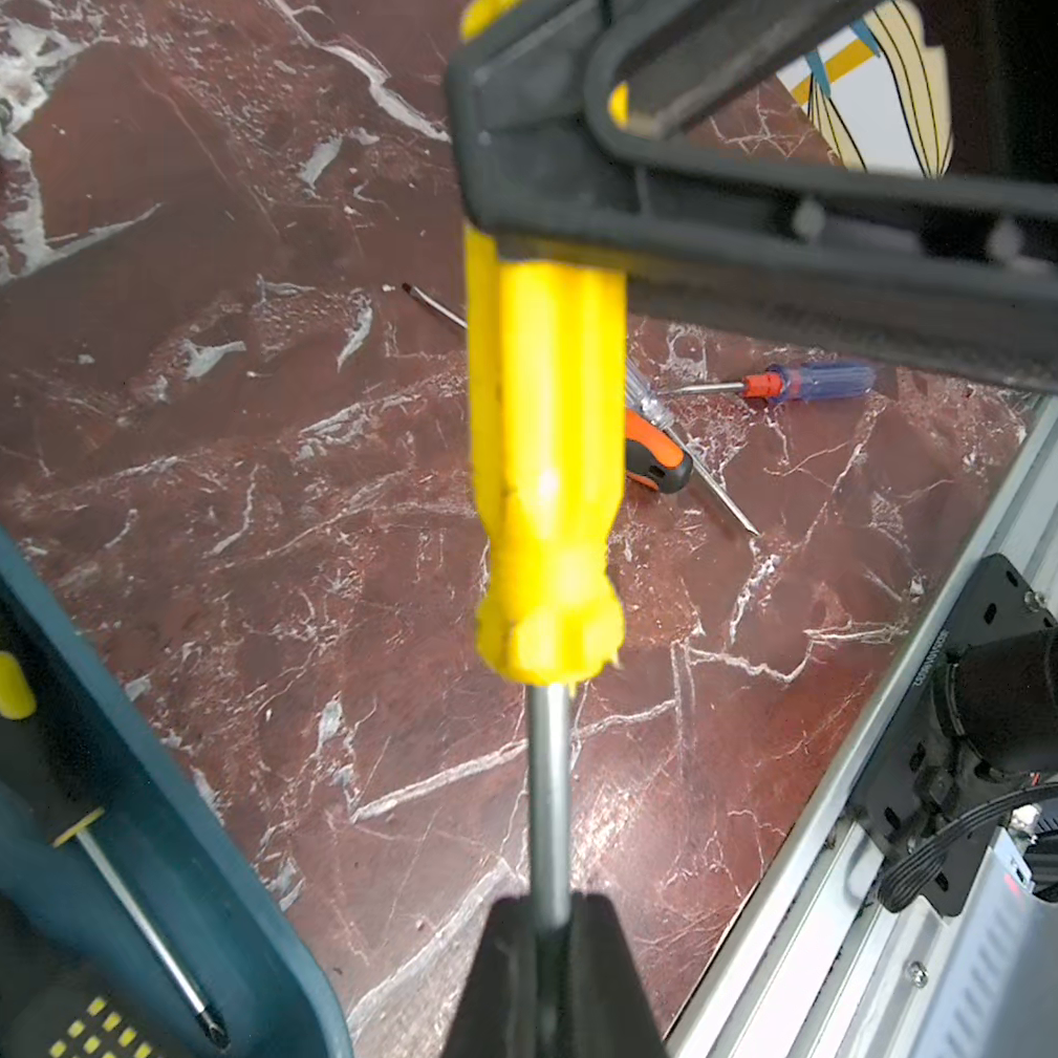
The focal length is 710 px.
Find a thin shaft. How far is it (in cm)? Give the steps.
Pixel: (91, 847)
Edge pixels: (82, 830), (225, 1047)
Size in pixels = sqrt((225 - 82)^2 + (1047 - 830)^2) = 260 px
Physical size: about 7.4 cm
Depth = focal length * physical size / size in pixels = 710 * 7.4 / 260 = 20.2 cm
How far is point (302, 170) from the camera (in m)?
0.324
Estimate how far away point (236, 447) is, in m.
0.273
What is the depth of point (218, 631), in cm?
25.0
